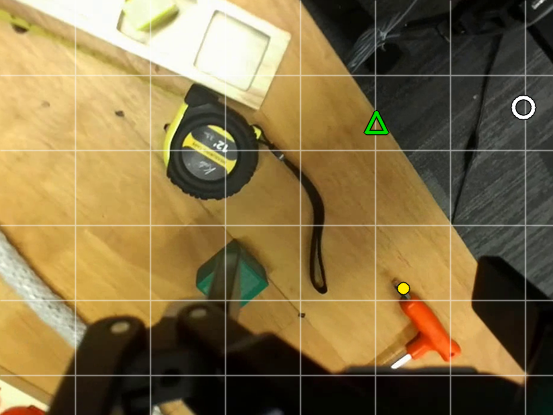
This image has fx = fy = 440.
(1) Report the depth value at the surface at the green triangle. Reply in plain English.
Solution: The camera is 320 mm from the surface at the green triangle.
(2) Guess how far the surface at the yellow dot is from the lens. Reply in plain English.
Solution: Approximately 356 mm.
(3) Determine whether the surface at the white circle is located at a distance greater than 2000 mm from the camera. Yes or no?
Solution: No.
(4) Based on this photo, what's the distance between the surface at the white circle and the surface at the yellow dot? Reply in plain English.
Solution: I'd say 1131 mm.
